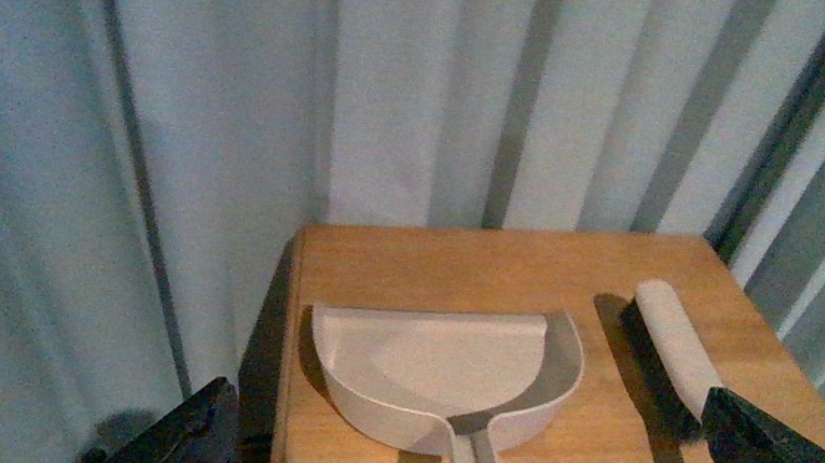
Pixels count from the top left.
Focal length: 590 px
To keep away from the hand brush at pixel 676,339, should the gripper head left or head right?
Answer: left
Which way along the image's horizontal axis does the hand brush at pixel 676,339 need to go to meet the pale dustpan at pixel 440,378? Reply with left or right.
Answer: left
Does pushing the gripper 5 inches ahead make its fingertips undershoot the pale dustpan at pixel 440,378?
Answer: Yes.
